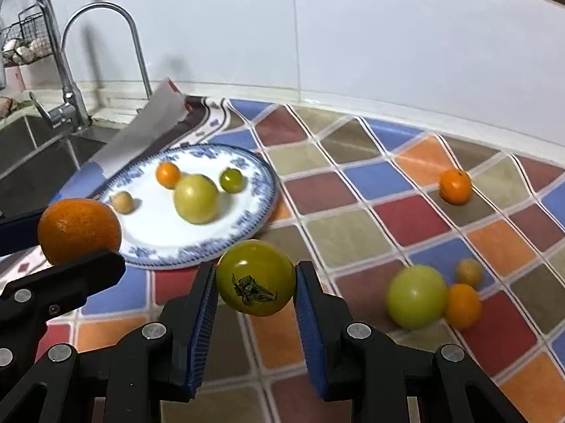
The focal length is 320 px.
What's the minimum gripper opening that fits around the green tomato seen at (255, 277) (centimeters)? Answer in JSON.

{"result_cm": 3.0}

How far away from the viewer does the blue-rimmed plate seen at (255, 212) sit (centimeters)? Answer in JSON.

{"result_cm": 32.6}

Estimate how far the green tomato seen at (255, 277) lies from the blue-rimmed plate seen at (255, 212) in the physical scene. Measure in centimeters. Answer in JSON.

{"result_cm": 21.7}

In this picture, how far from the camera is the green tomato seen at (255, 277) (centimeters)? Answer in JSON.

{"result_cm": 10.9}

